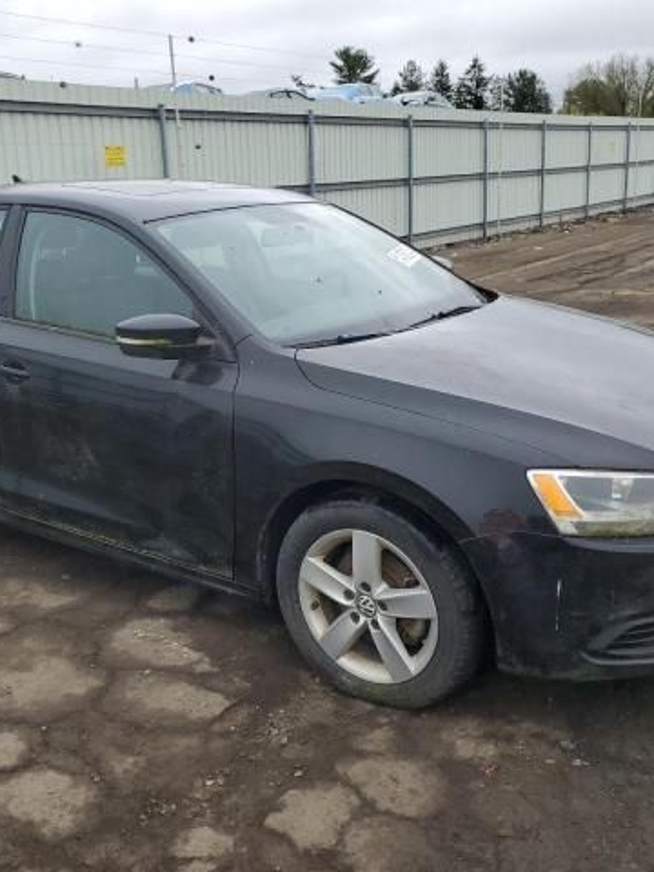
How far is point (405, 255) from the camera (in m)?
4.234
